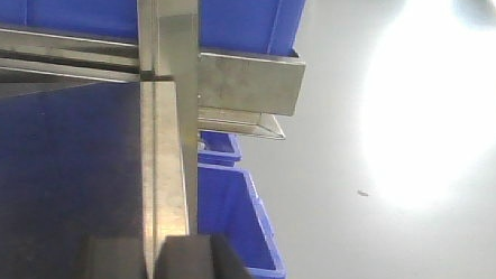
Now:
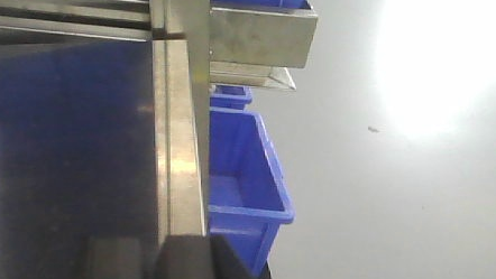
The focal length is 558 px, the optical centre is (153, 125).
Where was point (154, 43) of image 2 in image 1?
[142, 83]
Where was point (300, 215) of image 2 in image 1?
[291, 278]
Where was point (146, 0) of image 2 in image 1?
[135, 44]
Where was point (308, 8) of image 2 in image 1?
[295, 56]
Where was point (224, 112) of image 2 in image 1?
[213, 168]
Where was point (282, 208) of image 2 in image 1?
[273, 267]
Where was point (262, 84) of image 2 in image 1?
[250, 131]
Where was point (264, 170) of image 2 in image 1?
[254, 228]
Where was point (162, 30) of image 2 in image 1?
[150, 73]
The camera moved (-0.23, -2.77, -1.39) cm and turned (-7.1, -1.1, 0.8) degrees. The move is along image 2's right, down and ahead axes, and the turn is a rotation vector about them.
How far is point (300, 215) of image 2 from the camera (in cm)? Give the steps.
Match in image 1: (291, 278)
Lens distortion: small
Corrected for the turn = (291, 278) rotated by (7.1, 1.1, -0.8) degrees = (300, 204)
Parallax in y = 204 - 215 = -11 px
Pixels from centre = 204 - 125 = 79 px
Depth = (focal length * move down - pixels from centre * move ahead) / parallax = (558 * (-2.77) - 79 * (-1.39)) / (-11) = (-1545.66 - (-109.81)) / (-11) = -1435.85 / (-11) = 130.5 cm
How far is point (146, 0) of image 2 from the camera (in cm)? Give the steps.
Match in image 1: (135, 44)
Lens distortion: small
Corrected for the turn = (135, 44) rotated by (7.1, 1.1, -0.8) degrees = (144, -28)
Parallax in y = -28 - 0 = -28 px
Pixels from centre = -28 - 125 = -153 px
Depth = (focal length * move down - pixels from centre * move ahead) / parallax = (558 * (-2.77) - (-153) * (-1.39)) / (-28) = (-1545.66 - 212.67) / (-28) = -1758.33 / (-28) = 62.8 cm
